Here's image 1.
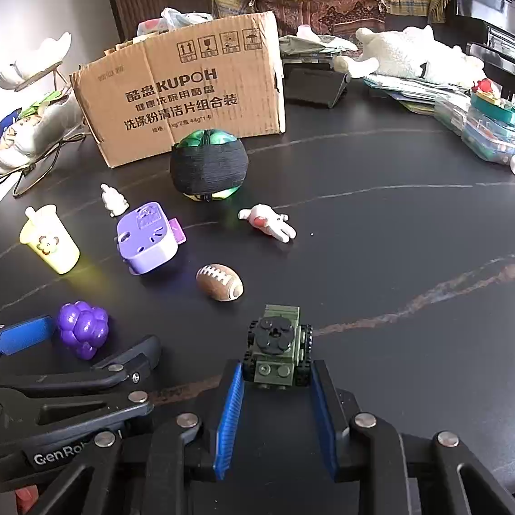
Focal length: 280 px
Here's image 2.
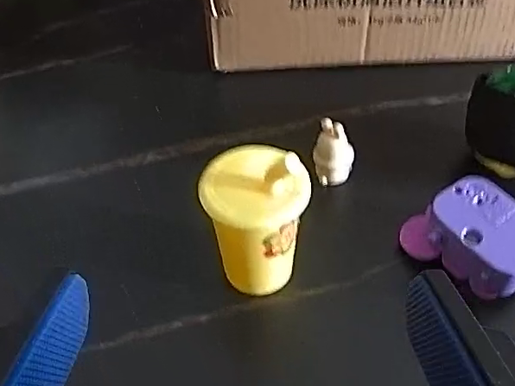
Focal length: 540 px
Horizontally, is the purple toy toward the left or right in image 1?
left
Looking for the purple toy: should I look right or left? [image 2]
right
